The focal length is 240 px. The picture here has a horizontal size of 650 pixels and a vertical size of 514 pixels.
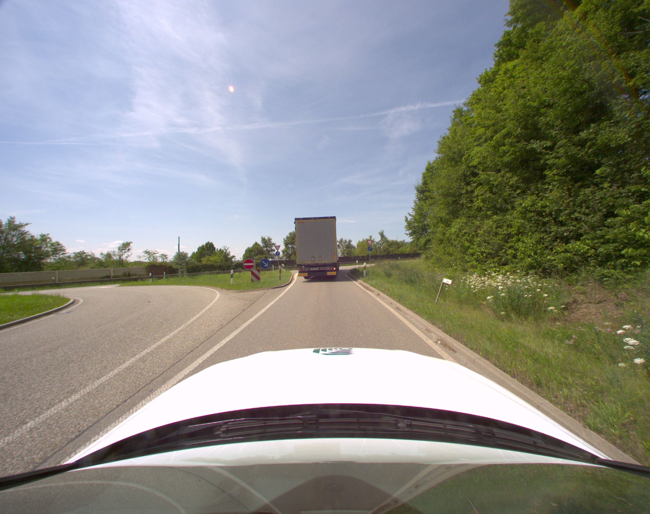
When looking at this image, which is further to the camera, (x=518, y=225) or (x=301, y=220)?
(x=301, y=220)

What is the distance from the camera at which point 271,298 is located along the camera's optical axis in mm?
9104

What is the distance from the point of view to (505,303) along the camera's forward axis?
242 inches

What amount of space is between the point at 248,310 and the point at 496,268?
9.30m

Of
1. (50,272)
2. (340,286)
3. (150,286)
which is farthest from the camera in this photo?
(50,272)

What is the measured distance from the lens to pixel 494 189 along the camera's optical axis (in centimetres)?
1036

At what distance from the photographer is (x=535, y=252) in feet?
26.1

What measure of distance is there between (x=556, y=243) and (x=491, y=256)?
9.79ft

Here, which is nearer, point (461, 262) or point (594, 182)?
point (594, 182)

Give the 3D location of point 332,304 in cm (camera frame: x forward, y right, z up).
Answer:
(770, 10, -153)

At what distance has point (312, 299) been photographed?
8.88 meters

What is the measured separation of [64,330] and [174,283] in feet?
51.2

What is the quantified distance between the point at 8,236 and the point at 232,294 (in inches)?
1771

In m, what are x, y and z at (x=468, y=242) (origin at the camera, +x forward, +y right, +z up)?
(14.47, 8.24, 0.80)

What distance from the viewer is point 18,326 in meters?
6.61

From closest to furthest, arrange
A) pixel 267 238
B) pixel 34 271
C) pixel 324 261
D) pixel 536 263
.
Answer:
pixel 536 263 → pixel 324 261 → pixel 34 271 → pixel 267 238

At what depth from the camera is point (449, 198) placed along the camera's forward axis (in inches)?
678

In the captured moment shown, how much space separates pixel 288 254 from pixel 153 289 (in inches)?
1743

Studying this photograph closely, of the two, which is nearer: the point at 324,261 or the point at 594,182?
the point at 594,182

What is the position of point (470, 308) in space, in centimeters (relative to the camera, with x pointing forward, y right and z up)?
(707, 409, -152)

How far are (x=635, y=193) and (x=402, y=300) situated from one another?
628 cm

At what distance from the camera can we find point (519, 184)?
904cm

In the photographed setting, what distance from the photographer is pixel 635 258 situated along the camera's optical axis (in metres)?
5.33
